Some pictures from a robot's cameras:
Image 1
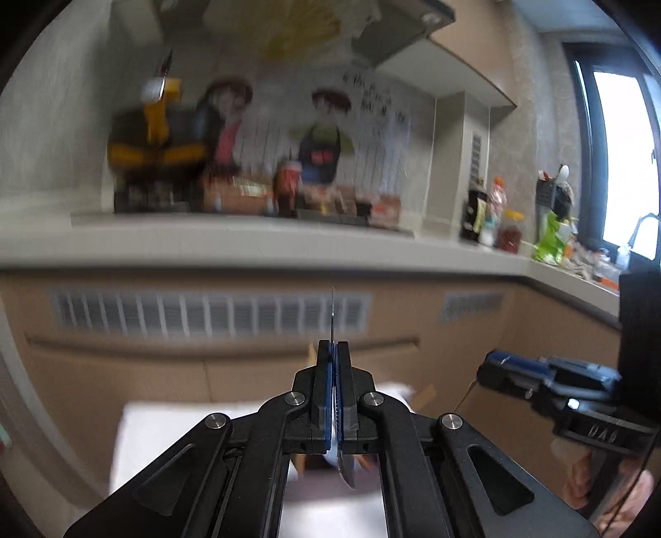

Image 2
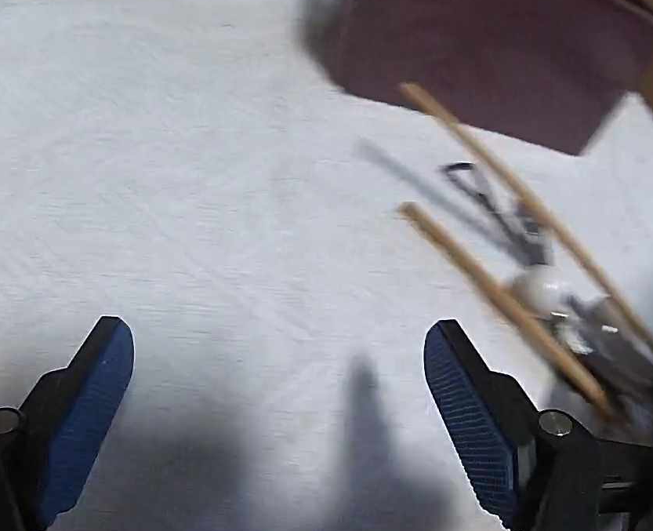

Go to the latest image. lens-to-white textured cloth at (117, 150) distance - 7.3 in
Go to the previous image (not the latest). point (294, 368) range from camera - 17.4 in
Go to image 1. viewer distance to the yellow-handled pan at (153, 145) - 13.6 in
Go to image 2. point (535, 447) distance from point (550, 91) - 8.8 in
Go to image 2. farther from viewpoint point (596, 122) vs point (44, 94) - point (596, 122)
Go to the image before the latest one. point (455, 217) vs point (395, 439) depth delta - 35.2 in
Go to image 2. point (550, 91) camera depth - 9.3 in
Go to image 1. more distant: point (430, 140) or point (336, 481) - point (430, 140)
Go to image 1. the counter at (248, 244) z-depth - 12.5 in
